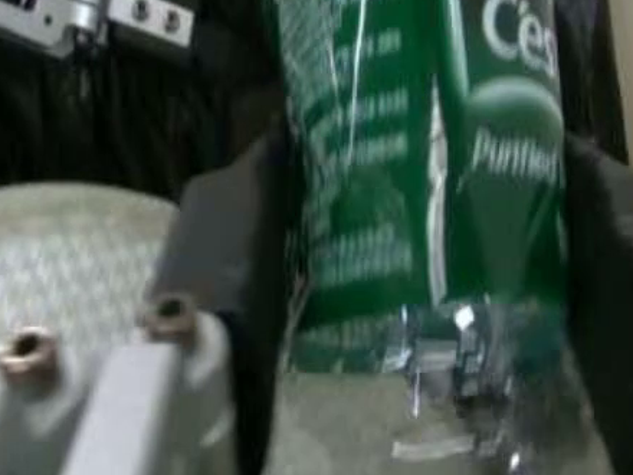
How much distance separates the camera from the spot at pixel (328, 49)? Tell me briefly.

I'd say 10.6 cm.

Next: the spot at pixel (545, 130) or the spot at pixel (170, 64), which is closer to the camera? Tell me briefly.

The nearer one is the spot at pixel (545, 130).

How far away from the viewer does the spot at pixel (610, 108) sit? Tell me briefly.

Roughly 20.3 cm from the viewpoint.

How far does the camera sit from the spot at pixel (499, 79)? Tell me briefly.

Close to 10.3 cm.

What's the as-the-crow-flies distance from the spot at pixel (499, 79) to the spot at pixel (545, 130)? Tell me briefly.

Approximately 0.9 cm.

